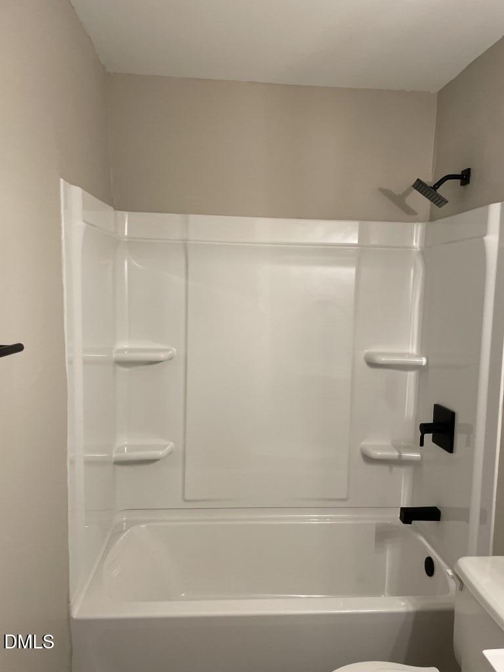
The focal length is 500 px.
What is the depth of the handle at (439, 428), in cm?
218.7
